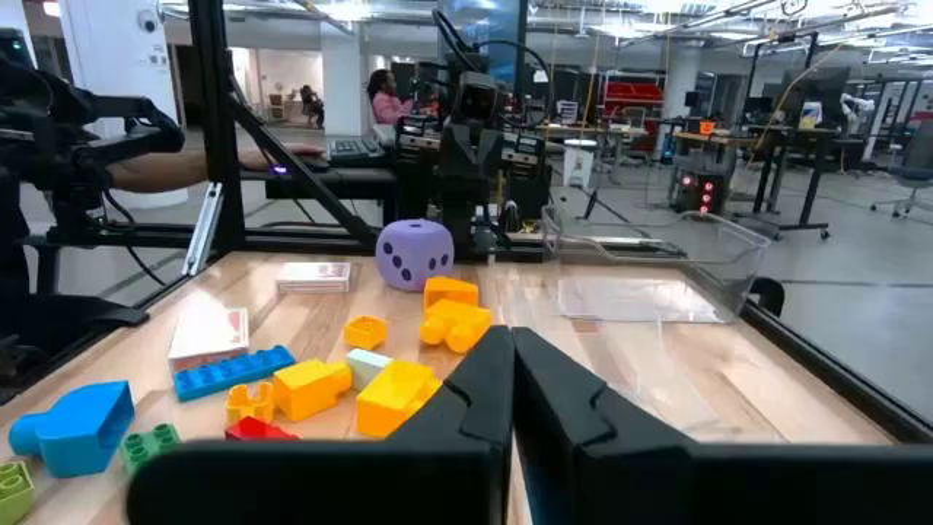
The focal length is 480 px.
Sliding the camera sideways to centre the long blue brick at (198,381), which way should it move, left or right?
Left.
To shove the long blue brick at (198,381) toward the middle of the image, which side of it do you press on, right or left?
Left.
Is the big blue brick at (73,435) lost if only the left half of the frame is kept?
No.
